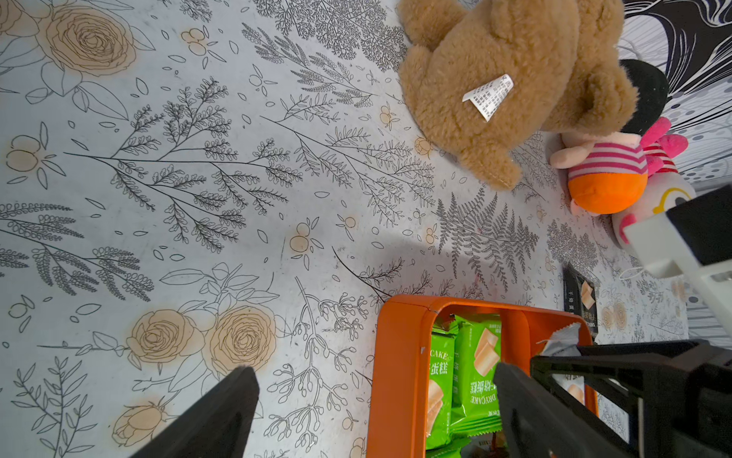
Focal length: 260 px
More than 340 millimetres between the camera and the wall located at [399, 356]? no
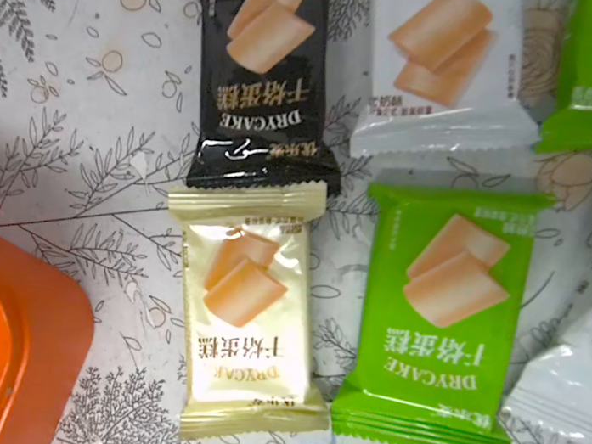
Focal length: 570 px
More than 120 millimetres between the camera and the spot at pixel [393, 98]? yes
